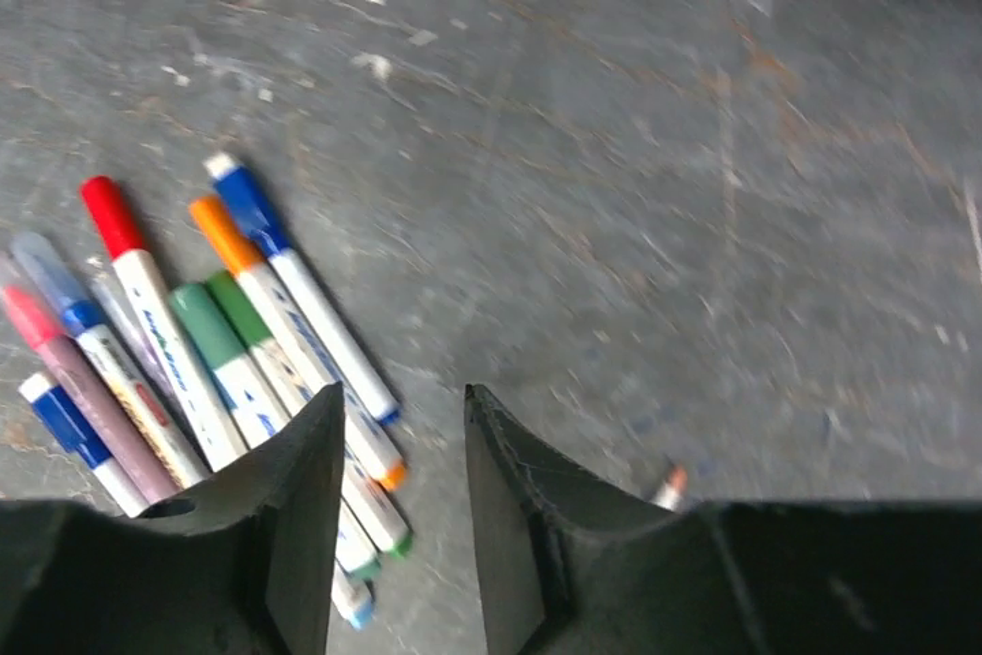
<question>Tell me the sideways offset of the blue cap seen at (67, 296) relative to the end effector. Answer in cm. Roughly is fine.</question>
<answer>left by 12 centimeters</answer>
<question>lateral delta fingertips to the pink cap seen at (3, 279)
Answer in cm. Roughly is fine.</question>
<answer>left by 15 centimeters</answer>
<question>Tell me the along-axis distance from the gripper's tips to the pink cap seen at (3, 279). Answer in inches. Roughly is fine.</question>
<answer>approx. 3 inches</answer>
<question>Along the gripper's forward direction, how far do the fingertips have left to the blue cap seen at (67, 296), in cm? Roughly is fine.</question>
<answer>approx. 6 centimeters</answer>
